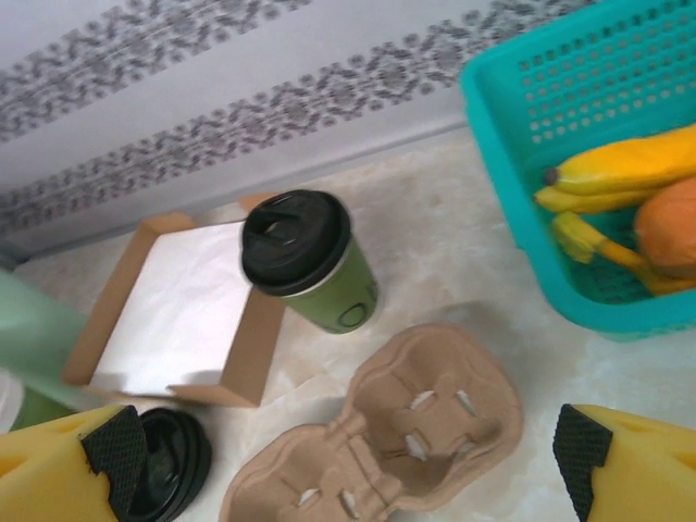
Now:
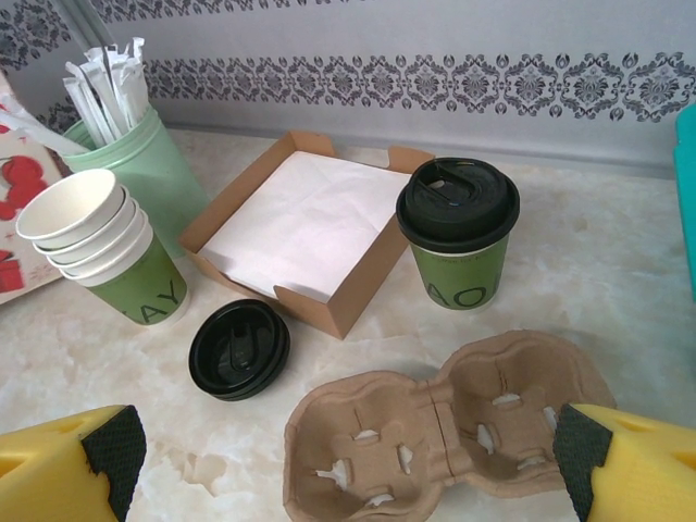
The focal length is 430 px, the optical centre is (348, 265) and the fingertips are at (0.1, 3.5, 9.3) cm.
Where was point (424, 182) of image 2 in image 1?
[257, 231]
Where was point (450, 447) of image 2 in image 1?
[374, 479]
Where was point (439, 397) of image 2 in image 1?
[354, 430]
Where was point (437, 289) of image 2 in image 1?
[319, 323]
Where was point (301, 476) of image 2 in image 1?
out of view
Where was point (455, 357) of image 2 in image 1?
[353, 384]
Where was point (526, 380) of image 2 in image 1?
[431, 373]
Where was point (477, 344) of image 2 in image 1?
[369, 362]
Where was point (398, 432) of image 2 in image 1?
[336, 478]
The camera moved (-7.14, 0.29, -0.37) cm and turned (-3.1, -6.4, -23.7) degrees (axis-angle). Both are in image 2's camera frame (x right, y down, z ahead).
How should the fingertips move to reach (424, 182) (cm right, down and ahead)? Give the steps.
Same point in image 1: (257, 231)
Lens distortion: small
Corrected for the turn = (257, 231) rotated by (3.1, 6.4, 23.7) degrees = (330, 185)
Disparity in x = 330 - 424 = -94 px
Pixels from centre = 330 - 348 = -18 px
Depth = (focal length * move right - pixels from centre * move ahead) / disparity = (430 * (-7.14) - (-18) * (-0.37)) / (-94) = (-3070.2 - 6.66) / (-94) = -3076.86 / (-94) = 32.7 cm
Right of the camera = (x - centre x) * depth / focal length = (424 - 348) * 32.7 / 430 = 5.8 cm
Down from the camera = (y - centre y) * depth / focal length = (182 - 265) * 32.7 / 430 = -6.3 cm
From the fingertips = (right, down, depth) - fingertips = (5.8, -6.3, 32.7) - (0.1, 3.5, 9.3) = (5.7, -9.8, 23.4) cm
Between the fingers? no
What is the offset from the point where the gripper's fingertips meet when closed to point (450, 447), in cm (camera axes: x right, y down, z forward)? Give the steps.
Same point in image 1: (374, 479)
Lens distortion: small
Corrected for the turn = (374, 479) rotated by (3.1, 6.4, 23.7) degrees = (338, 454)
Disparity in x = 338 - 450 = -112 px
Pixels from centre = 338 - 348 = -10 px
Depth = (focal length * move right - pixels from centre * move ahead) / disparity = (430 * (-7.14) - (-10) * (-0.37)) / (-112) = (-3070.2 - 3.7) / (-112) = -3073.9 / (-112) = 27.4 cm
Right of the camera = (x - centre x) * depth / focal length = (450 - 348) * 27.4 / 430 = 6.5 cm
Down from the camera = (y - centre y) * depth / focal length = (447 - 265) * 27.4 / 430 = 11.6 cm
From the fingertips = (right, down, depth) - fingertips = (6.5, 11.6, 27.4) - (0.1, 3.5, 9.3) = (6.4, 8.1, 18.1) cm
Between the fingers? no
